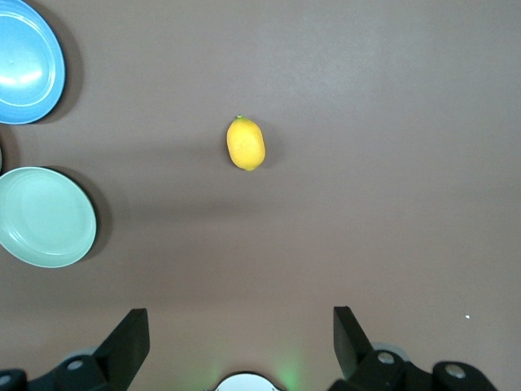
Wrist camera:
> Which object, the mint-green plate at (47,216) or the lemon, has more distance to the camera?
the mint-green plate
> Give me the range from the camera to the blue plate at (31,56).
20.2 inches
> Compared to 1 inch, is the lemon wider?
yes
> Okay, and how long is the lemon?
3.7 inches
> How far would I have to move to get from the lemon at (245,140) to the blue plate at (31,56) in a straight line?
15.0 inches
